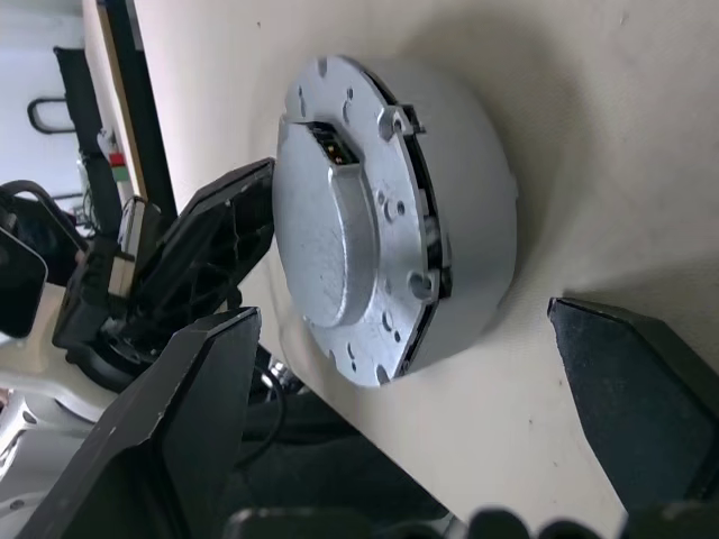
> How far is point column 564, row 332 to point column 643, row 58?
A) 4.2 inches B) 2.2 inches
B
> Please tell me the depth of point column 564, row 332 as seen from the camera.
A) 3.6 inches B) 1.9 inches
A
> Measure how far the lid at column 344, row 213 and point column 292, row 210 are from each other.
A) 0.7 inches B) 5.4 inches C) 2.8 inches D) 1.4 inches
D
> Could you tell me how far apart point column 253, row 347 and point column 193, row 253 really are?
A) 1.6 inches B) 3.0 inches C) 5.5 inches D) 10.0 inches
B
